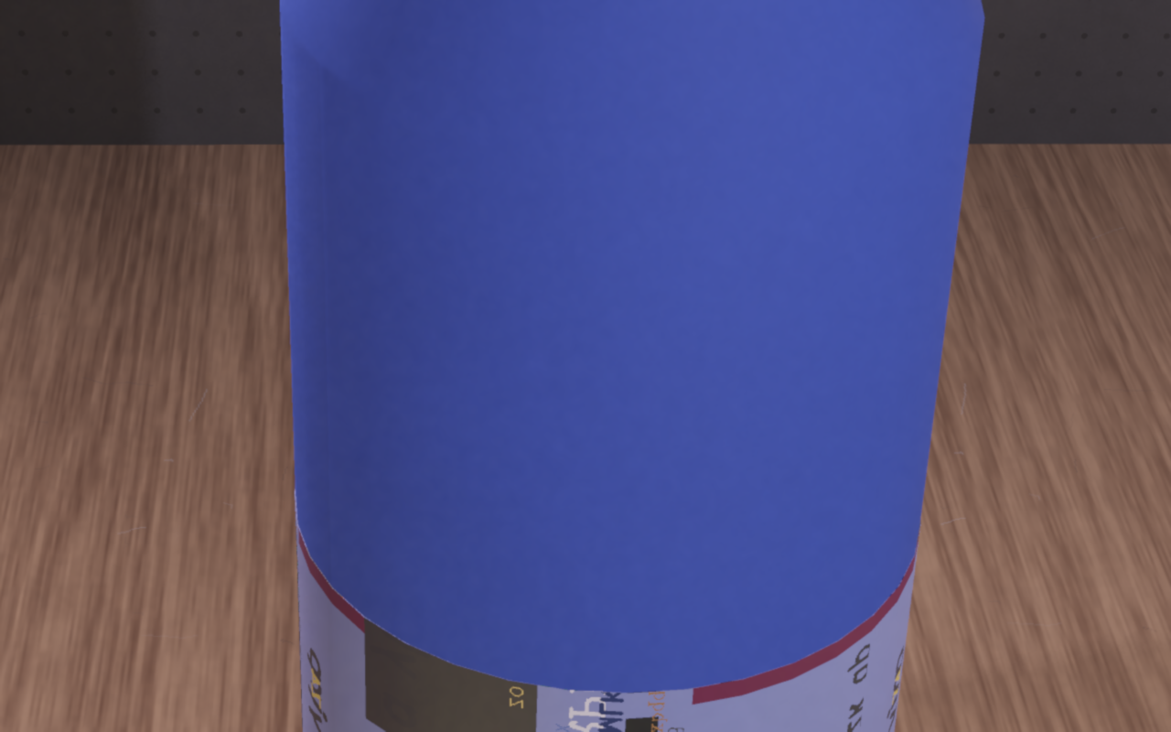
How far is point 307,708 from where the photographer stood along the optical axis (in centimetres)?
37.6

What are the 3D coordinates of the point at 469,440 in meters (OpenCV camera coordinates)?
(-0.014, 0.009, 0.319)

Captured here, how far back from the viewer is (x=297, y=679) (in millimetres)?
575

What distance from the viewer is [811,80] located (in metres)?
0.297

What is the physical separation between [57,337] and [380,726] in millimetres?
357

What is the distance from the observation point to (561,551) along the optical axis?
32.3cm

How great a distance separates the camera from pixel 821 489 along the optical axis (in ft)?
1.074

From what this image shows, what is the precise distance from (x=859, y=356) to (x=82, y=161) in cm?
48.7

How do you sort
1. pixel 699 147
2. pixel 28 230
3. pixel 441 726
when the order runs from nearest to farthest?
1. pixel 699 147
2. pixel 441 726
3. pixel 28 230

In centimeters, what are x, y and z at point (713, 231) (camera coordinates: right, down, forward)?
(1.5, -1.5, 29.9)

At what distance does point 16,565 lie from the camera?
605mm

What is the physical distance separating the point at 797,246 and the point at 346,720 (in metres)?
0.102

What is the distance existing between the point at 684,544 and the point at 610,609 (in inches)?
0.52

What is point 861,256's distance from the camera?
0.311m

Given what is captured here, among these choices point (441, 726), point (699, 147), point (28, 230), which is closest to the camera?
point (699, 147)

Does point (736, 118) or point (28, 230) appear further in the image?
point (28, 230)

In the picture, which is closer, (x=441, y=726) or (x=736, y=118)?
(x=736, y=118)

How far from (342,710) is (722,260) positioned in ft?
0.318

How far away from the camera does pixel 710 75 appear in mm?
293

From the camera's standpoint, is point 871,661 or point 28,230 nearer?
point 871,661

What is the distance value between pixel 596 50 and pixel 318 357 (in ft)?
0.212

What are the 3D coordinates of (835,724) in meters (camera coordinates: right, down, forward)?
(0.034, 0.048, 0.354)

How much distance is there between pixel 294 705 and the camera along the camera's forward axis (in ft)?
1.862
